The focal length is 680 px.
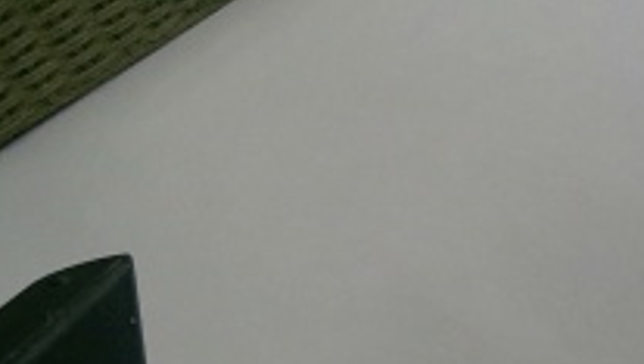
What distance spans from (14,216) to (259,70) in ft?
0.497

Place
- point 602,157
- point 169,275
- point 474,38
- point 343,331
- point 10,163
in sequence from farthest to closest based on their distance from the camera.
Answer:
1. point 10,163
2. point 474,38
3. point 169,275
4. point 602,157
5. point 343,331

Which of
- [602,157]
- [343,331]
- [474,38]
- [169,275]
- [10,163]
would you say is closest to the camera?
[343,331]

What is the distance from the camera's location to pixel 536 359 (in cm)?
22.8

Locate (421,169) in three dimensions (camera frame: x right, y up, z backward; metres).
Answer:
(0.046, 0.005, -0.309)

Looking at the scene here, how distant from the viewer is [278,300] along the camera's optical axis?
0.281 metres

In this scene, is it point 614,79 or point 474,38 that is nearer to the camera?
point 614,79

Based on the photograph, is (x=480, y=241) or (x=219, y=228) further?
(x=219, y=228)

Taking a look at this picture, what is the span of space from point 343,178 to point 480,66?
9.5cm

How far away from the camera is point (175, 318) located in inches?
11.40

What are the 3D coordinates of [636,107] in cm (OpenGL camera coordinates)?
(14.2, 3.4, -29.7)

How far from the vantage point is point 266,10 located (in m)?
0.441

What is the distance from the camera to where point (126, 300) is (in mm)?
90

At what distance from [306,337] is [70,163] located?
192 mm

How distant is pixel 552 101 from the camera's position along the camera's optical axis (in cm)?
31.5

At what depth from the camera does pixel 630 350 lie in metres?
0.220

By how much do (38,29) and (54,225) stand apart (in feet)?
0.384

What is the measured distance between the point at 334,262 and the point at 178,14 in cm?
22.7

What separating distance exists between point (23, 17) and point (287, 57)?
5.60 inches

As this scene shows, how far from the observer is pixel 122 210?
1.141 feet

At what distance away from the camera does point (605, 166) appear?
0.279 m

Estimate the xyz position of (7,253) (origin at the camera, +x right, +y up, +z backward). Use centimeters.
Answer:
(-15.4, -3.7, -35.0)

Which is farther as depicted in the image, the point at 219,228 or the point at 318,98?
the point at 318,98
